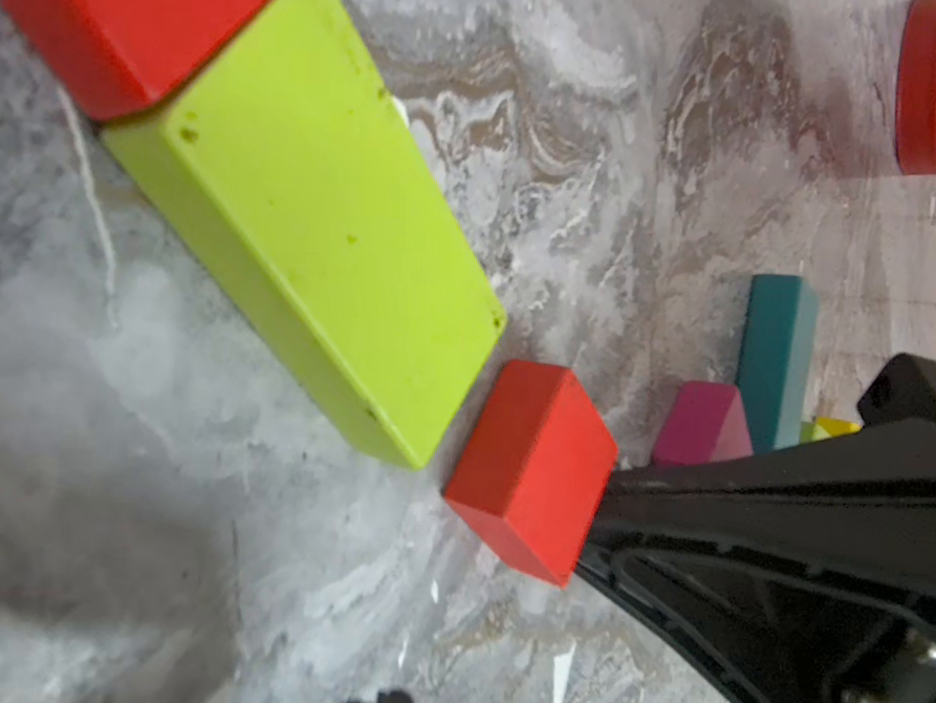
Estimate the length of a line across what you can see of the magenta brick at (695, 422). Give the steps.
Actual span ~ 2.3 cm
Opposite edges: (663, 424), (746, 421)
Apparent span = sqrt((746 - 663)**2 + (424 - 421)**2) = 83 px
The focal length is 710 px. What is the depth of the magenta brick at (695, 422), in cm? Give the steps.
Distance from the camera = focal length * actual span / apparent span = 710 * 2.3 / 83 = 19.7 cm
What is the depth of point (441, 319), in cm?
10.3
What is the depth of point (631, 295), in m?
0.177
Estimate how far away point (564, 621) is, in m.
0.169
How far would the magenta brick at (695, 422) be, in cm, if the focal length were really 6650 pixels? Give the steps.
Distance from the camera = focal length * actual span / apparent span = 6650 * 2.3 / 83 = 184.3 cm
